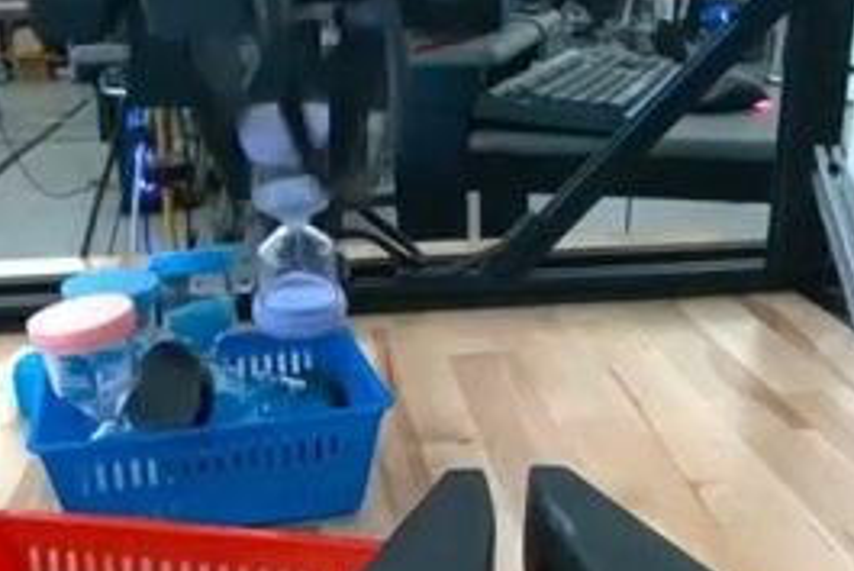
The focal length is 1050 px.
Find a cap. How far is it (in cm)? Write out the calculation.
Location: (78, 327)
Edge pixels: (27, 333), (132, 316)
Size in the image = sqrt((132 - 27)^2 + (333 - 316)^2) = 106 px
Physical size ≈ 4.2 cm
Depth = focal length * physical size / size in the image = 1050 * 4.2 / 106 = 41.6 cm
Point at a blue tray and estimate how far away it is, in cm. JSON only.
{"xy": [272, 472], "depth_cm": 45.1}
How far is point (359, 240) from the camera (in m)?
0.82
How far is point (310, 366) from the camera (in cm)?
50.8
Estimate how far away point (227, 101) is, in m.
0.41
